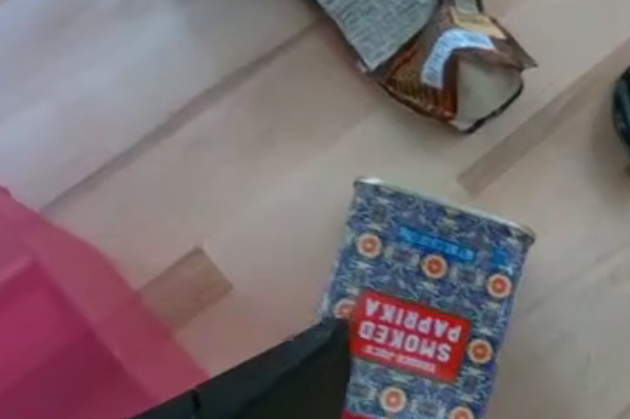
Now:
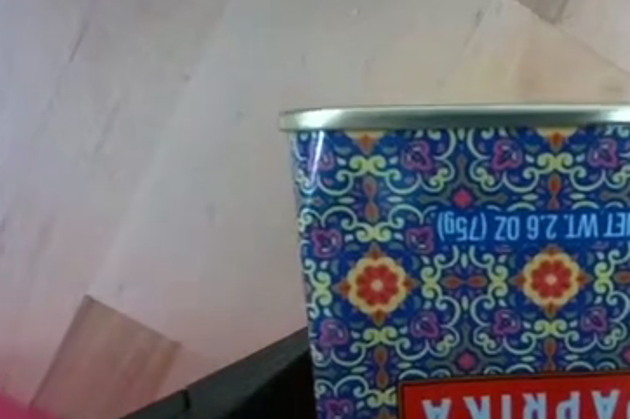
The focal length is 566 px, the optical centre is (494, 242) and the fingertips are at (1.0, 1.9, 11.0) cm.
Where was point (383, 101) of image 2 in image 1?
[396, 184]
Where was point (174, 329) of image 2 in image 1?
[235, 279]
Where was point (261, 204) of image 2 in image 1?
[308, 230]
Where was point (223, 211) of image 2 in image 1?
[288, 227]
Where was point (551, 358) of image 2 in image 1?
[424, 299]
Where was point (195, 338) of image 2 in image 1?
[243, 287]
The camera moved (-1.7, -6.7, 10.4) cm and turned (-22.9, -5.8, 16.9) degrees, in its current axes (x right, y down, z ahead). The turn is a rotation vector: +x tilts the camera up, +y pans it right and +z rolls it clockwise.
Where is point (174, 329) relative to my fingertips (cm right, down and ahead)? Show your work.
In image 1: (235, 279)
Lens distortion: small
Corrected for the turn = (235, 279) rotated by (22.9, 5.8, -16.9) degrees = (283, 119)
Disparity in y = 119 - 329 = -210 px
Pixels from centre = 119 - 242 = -123 px
Depth = (focal length × move down - pixels from centre × move ahead) / disparity = (566 × (-6.7) - (-123) × 10.4) / (-210) = (-3792.2 - (-1279.2)) / (-210) = -2513 / (-210) = 12.0 cm
Right of the camera = (x - centre x) × depth / focal length = (174 - 494) × 12.0 / 566 = -6.8 cm
Down from the camera = (y - centre y) × depth / focal length = (329 - 242) × 12.0 / 566 = 1.8 cm
From the fingertips = (right, down, depth) - fingertips = (-6.8, 1.8, 12.0) - (1.0, 1.9, 11.0) = (-7.8, -0.1, 1.0) cm
Between the fingers? no
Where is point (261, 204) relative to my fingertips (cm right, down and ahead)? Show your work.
In image 1: (308, 230)
Lens distortion: small
Corrected for the turn = (308, 230) rotated by (22.9, 5.8, -16.9) degrees = (329, 48)
Disparity in y = 48 - 204 = -156 px
Pixels from centre = 48 - 242 = -194 px
Depth = (focal length × move down - pixels from centre × move ahead) / disparity = (566 × (-6.7) - (-194) × 10.4) / (-156) = (-3792.2 - (-2017.6)) / (-156) = -1774.6 / (-156) = 11.4 cm
Right of the camera = (x - centre x) × depth / focal length = (261 - 494) × 11.4 / 566 = -4.7 cm
Down from the camera = (y - centre y) × depth / focal length = (204 - 242) × 11.4 / 566 = -0.8 cm
From the fingertips = (right, down, depth) - fingertips = (-4.7, -0.8, 11.4) - (1.0, 1.9, 11.0) = (-5.7, -2.7, 0.4) cm
Between the fingers? no
